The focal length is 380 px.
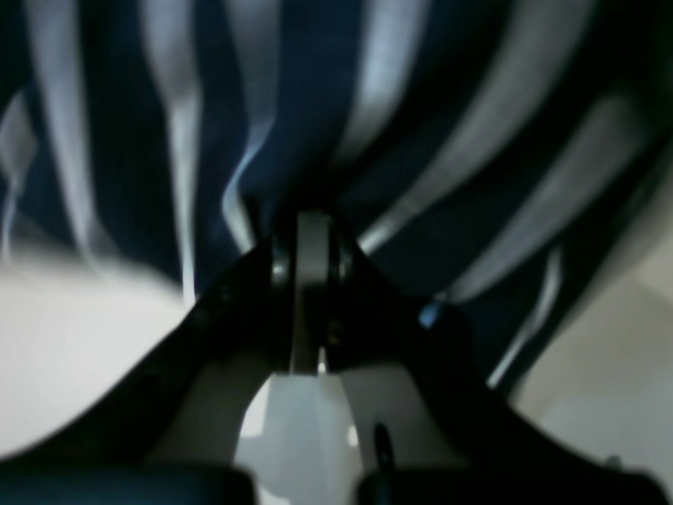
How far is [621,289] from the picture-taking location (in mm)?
129

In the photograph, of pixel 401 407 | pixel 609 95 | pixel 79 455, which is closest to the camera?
pixel 79 455

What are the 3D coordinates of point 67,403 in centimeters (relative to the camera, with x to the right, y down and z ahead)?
(-11.9, 6.7, 15.9)

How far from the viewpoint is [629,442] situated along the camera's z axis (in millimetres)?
133

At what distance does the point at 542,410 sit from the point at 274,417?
0.098m

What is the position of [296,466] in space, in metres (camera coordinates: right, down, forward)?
(-0.016, 0.085, 0.150)

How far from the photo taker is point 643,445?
13.3cm

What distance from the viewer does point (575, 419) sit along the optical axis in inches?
5.33

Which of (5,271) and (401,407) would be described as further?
(5,271)

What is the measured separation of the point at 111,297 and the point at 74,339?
0.097 feet

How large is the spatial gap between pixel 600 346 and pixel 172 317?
0.152 m

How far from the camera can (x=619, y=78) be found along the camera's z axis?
0.404 ft

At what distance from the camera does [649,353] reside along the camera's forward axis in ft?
0.427

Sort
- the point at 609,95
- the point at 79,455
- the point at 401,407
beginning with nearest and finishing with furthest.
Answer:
the point at 79,455 → the point at 401,407 → the point at 609,95

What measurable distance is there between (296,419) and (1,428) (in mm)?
142

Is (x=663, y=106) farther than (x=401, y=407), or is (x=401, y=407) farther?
(x=663, y=106)

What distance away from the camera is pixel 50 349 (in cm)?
15.6

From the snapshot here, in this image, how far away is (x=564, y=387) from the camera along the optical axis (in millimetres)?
135

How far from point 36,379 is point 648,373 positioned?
0.238m

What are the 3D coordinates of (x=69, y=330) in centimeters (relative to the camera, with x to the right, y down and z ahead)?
(-11.3, 3.3, 15.4)

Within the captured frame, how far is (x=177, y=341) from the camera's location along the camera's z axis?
0.068m

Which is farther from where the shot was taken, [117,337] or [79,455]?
[117,337]

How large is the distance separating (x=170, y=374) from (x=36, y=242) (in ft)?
0.423
